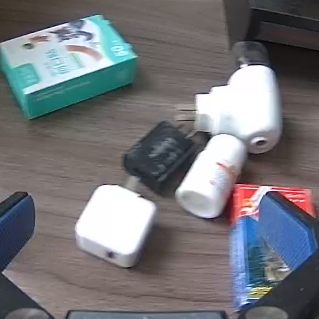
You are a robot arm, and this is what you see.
Looking at the picture, what's the actual width of the white charger cube near (115, 225)? Use m.
0.043 m

Teleop here, how wide is the black adapter near (157, 155) so I can set the jaws? Use m.
0.049 m

I'm trying to tell which is farther from the camera, the teal box near (68, 64) or the white charger cube near (115, 225).
the teal box

